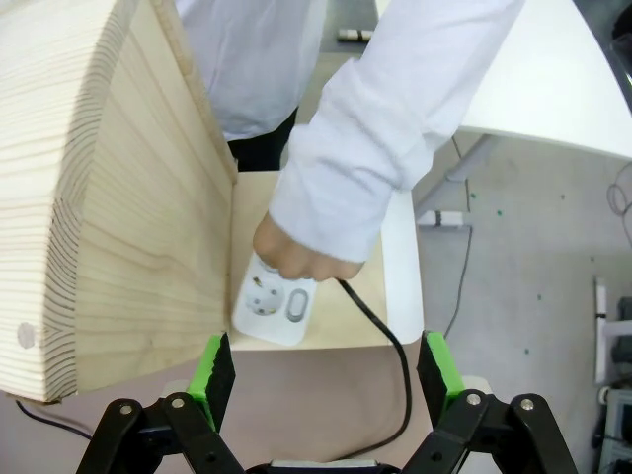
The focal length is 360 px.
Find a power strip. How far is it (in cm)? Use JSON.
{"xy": [275, 311], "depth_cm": 33.5}
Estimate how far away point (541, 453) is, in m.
0.065
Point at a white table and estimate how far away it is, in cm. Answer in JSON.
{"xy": [553, 69], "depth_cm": 55.9}
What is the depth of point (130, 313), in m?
0.144
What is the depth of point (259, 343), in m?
0.359
